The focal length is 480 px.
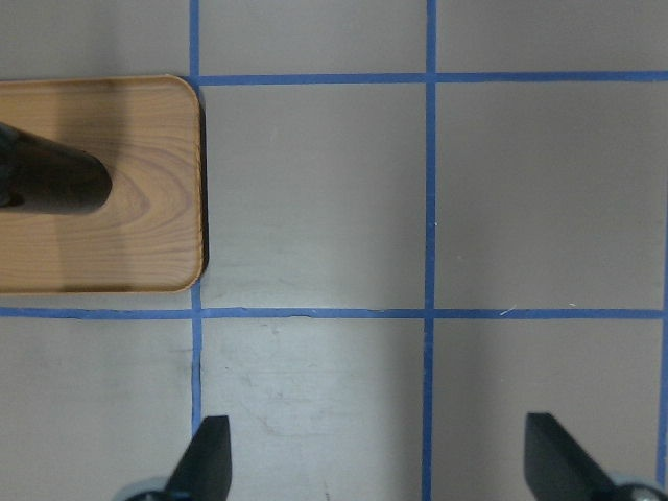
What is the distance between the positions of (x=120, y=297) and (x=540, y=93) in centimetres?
47.9

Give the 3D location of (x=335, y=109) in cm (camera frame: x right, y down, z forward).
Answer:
(-0.3, -14.3, 49.1)

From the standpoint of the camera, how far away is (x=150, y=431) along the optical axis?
0.511 metres

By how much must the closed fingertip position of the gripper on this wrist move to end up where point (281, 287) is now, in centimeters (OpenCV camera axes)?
(-7.1, -1.9, 34.0)

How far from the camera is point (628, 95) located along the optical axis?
481 millimetres

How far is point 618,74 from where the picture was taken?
0.481 m

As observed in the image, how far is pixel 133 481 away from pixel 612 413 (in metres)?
0.507

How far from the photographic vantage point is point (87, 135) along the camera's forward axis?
1.637ft

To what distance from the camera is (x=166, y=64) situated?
1.624 feet

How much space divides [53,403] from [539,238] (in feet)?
1.762

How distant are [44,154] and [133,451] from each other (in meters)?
0.316

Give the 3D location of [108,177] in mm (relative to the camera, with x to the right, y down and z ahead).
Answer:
(-237, -74, 496)

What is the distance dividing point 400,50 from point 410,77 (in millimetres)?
29

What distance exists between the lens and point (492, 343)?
495 mm

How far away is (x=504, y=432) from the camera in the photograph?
498 millimetres

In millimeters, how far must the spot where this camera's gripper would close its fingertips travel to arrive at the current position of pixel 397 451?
378

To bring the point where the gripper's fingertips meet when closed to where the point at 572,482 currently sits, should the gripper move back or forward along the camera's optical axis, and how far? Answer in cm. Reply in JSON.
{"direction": "back", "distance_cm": 4.4}

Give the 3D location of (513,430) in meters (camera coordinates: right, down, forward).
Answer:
(0.180, 0.187, 0.498)

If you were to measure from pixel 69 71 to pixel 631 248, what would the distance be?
0.604 metres

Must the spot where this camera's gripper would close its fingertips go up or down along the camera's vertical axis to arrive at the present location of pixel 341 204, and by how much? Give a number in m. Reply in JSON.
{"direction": "up", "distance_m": 0.105}

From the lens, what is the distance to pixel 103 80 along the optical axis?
494 mm

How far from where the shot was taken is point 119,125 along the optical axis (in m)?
0.497
